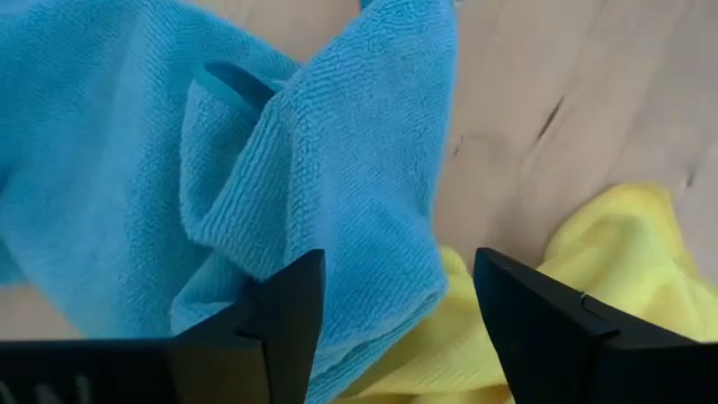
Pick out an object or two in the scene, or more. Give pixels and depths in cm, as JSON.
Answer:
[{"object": "yellow towel", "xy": [628, 258], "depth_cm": 16.3}]

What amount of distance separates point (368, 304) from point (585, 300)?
0.209ft

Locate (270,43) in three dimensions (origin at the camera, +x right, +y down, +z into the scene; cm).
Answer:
(-4.4, -7.8, 17.3)

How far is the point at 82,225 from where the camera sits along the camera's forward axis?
0.457 feet

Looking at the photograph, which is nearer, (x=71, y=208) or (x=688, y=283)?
(x=71, y=208)

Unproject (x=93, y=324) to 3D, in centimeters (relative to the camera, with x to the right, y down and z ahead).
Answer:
(-10.4, 4.6, 13.8)

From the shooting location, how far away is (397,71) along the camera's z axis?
135mm

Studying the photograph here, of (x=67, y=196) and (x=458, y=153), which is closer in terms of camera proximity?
(x=67, y=196)

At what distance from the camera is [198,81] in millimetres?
132

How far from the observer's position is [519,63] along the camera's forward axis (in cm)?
18.8

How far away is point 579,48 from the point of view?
0.632ft

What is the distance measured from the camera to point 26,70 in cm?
13.5

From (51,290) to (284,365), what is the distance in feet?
0.428

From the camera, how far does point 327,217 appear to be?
117 mm

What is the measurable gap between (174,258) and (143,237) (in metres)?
0.014

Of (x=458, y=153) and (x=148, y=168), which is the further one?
(x=458, y=153)

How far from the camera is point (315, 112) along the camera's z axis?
117mm

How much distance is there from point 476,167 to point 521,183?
0.026m
